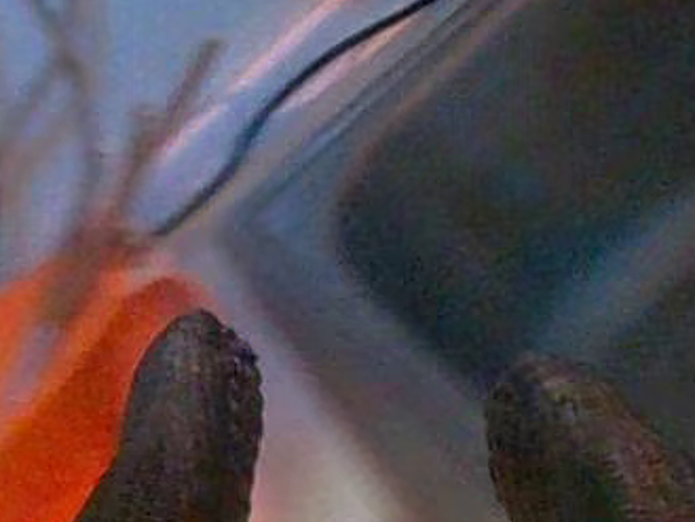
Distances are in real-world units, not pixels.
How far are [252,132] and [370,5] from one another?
0.321 feet

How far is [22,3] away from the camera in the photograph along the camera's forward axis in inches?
17.31

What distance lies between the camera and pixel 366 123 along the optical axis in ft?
1.434

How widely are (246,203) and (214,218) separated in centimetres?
2.0

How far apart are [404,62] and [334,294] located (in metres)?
0.187

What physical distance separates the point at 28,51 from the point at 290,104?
143 millimetres

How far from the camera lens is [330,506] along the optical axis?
0.722 ft

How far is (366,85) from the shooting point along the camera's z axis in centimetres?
47.2

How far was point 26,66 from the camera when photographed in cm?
44.8

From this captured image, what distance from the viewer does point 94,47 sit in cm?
46.2

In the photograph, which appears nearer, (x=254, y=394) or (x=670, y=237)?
(x=254, y=394)

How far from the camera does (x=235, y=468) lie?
0.259 ft

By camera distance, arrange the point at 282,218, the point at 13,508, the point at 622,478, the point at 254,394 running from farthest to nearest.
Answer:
the point at 282,218 > the point at 13,508 > the point at 254,394 > the point at 622,478

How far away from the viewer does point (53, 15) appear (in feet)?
1.470

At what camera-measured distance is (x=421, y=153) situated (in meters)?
0.428

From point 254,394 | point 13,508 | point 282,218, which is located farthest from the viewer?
point 282,218

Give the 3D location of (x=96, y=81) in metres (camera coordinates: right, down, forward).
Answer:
(-0.137, -0.096, 0.468)

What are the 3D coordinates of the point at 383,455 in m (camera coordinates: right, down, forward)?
(0.010, 0.053, 0.225)

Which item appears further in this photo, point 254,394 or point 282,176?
point 282,176

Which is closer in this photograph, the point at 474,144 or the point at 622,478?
the point at 622,478

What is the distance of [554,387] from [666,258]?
1.368 ft

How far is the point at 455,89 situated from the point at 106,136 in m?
0.194

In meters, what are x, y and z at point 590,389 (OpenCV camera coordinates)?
(0.025, 0.013, 0.087)
